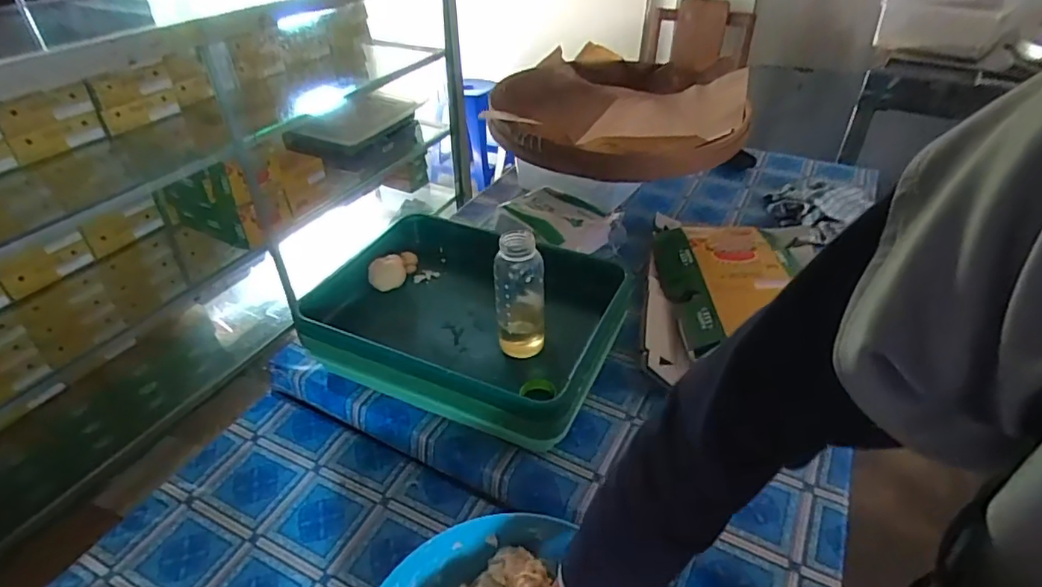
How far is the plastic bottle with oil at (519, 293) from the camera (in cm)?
65.3
